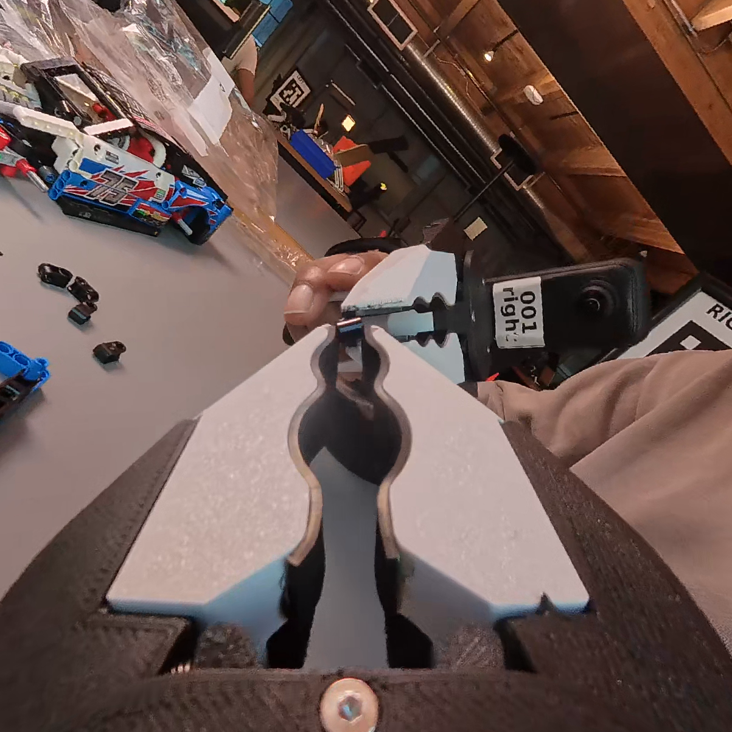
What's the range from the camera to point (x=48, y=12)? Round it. 46 centimeters
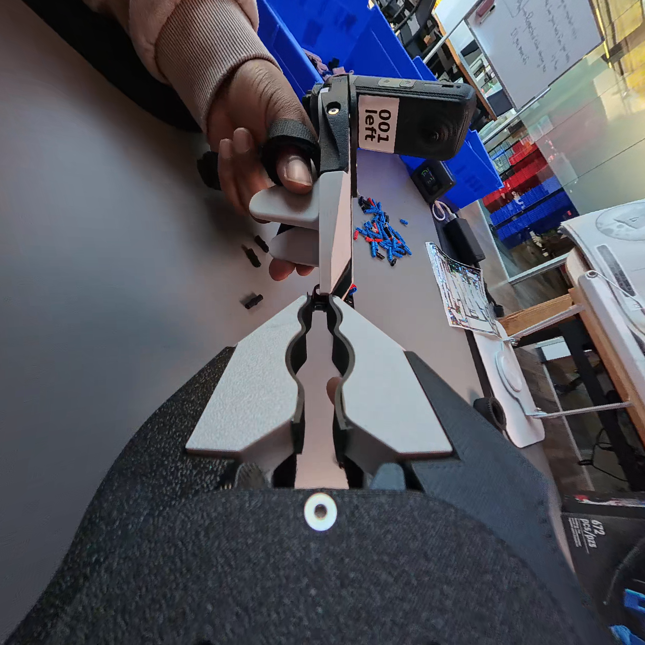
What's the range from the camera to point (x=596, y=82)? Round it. 360 centimeters
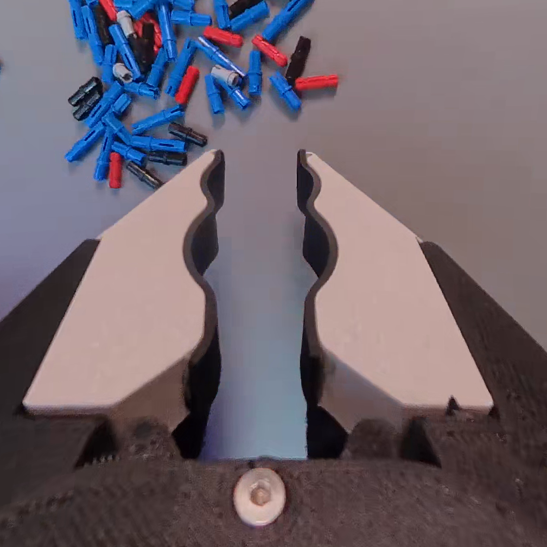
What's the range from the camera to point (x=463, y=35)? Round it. 14 centimeters
